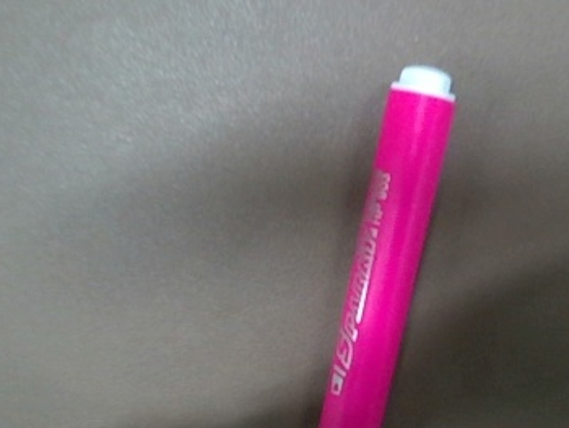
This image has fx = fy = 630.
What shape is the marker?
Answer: It is a long, thin cylinder.
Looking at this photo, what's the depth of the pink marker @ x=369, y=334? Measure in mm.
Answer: 142
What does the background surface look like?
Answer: A plain grayish-brown surface
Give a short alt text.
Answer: Bright pink marker with a white end
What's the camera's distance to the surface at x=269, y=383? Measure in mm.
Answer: 162
